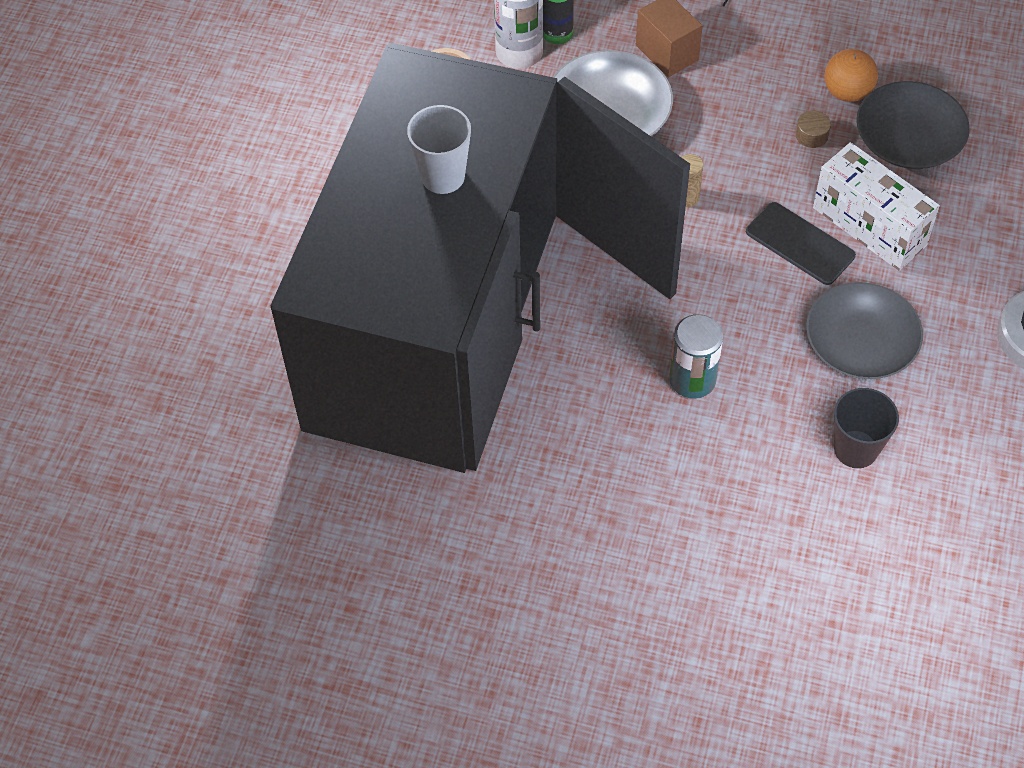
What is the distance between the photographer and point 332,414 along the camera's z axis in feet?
7.70

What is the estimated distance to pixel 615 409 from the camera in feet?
7.96

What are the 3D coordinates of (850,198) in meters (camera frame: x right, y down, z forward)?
(0.490, -0.269, 2.515)

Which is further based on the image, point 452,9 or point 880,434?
point 452,9

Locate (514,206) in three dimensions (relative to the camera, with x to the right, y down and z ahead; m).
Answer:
(0.004, -0.266, 2.603)

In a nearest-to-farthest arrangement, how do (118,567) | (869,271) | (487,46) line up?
1. (118,567)
2. (869,271)
3. (487,46)

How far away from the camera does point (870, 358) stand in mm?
2458

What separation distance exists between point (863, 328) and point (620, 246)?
36.7 centimetres

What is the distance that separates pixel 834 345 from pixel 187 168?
1.01 meters

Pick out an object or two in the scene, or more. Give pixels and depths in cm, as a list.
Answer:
- phone (800, 243): 255.9 cm
- can (695, 356): 233.5 cm

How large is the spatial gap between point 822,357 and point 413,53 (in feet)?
2.32

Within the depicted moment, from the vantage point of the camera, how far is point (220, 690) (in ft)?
7.28

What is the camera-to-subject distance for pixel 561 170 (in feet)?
8.19

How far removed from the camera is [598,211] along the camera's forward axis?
2.50 metres

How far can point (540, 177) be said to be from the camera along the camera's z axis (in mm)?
2525

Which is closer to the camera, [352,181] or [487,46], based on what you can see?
[352,181]

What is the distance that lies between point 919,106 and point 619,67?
1.536ft

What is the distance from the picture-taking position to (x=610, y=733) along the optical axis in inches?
85.85
